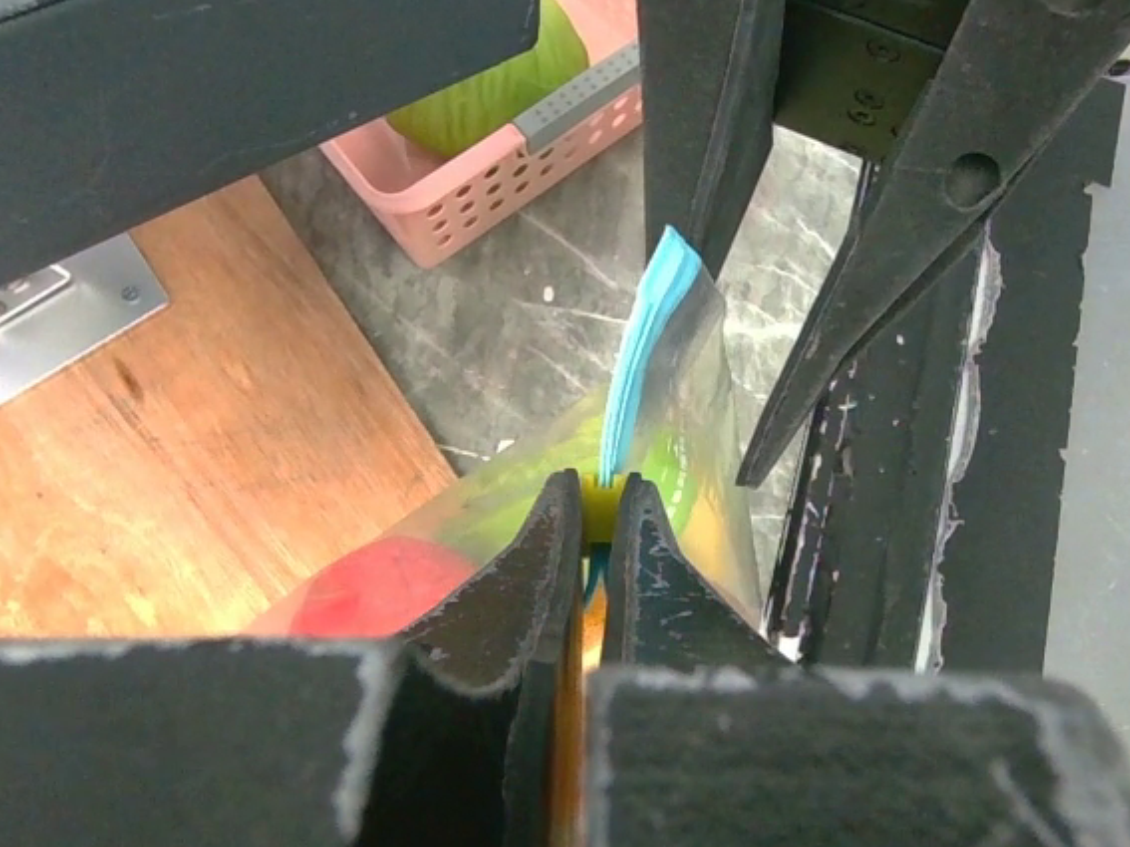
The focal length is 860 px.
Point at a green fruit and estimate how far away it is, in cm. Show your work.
Location: (477, 106)
Endpoints: (421, 147), (569, 22)
Apparent size = √((569 − 421)² + (147 − 22)²) = 194 px
Real size ≈ 8.3 cm
Depth = focal length × real size ÷ apparent size = 860 × 8.3 ÷ 194 = 36.8 cm
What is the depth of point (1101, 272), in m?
0.43
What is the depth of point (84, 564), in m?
0.35
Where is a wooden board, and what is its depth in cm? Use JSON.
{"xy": [124, 511], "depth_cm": 36.1}
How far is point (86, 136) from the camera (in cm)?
11.1
